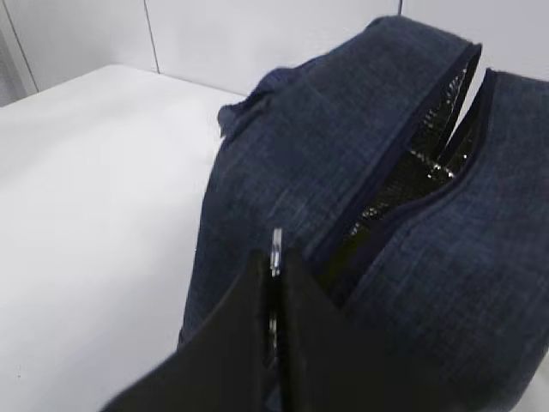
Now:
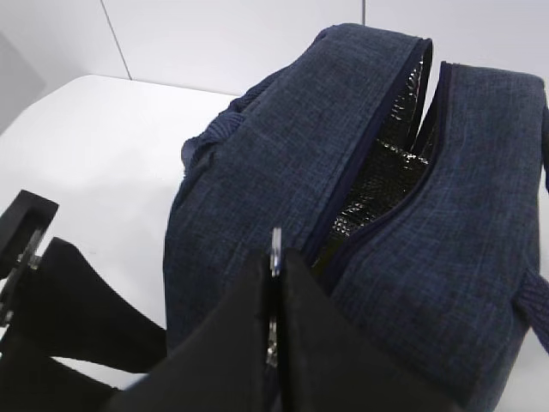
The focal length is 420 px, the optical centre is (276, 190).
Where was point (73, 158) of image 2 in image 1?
[95, 136]
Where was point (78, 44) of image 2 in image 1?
[114, 33]
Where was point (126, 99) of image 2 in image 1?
[153, 91]
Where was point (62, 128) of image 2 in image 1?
[87, 108]
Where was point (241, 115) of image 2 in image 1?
[298, 71]
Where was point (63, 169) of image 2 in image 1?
[84, 145]
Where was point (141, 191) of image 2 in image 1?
[159, 174]
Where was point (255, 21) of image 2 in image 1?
[292, 29]
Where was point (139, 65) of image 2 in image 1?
[170, 60]
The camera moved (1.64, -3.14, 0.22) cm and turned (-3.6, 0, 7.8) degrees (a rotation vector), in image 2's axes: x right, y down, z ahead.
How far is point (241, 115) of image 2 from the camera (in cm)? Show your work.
In image 1: (298, 71)
Lens distortion: small
Corrected for the turn = (298, 71) rotated by (3.6, 0, -7.8) degrees = (280, 40)
Parallax in y = 40 - 115 = -75 px
Pixels from centre = 40 - 190 = -150 px
Depth = (focal length · move down - pixels from centre · move ahead) / parallax = (420 · (-3.14) - (-150) · 0.22) / (-75) = (-1318.8 - (-33)) / (-75) = -1285.8 / (-75) = 17.1 cm
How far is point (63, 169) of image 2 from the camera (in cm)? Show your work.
In image 1: (84, 145)
Lens distortion: small
Corrected for the turn = (84, 145) rotated by (3.6, 0, -7.8) degrees = (77, 145)
Parallax in y = 145 - 169 = -24 px
Pixels from centre = 145 - 190 = -45 px
Depth = (focal length · move down - pixels from centre · move ahead) / parallax = (420 · (-3.14) - (-45) · 0.22) / (-24) = (-1318.8 - (-9.9)) / (-24) = -1308.9 / (-24) = 54.5 cm
